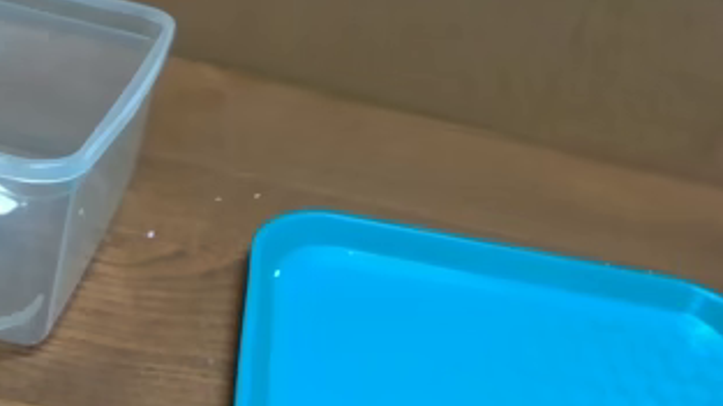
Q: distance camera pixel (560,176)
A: It's about 59.5 centimetres away.
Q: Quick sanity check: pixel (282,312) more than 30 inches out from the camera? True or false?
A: false
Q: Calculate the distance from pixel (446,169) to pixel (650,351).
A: approx 18.8 centimetres
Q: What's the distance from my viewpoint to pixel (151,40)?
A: Approximately 39.7 centimetres.
